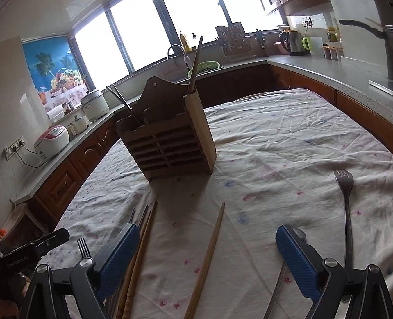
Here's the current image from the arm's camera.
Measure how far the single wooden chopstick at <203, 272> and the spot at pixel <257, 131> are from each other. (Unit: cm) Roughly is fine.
31 cm
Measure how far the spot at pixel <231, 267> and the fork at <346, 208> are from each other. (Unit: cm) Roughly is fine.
16 cm
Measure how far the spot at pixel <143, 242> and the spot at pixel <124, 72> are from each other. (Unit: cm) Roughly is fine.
239 cm
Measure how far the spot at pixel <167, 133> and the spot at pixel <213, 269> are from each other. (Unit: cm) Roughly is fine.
21 cm
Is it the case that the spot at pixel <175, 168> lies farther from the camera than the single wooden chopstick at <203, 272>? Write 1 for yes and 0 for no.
1
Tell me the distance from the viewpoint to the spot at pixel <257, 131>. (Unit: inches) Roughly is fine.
15 in
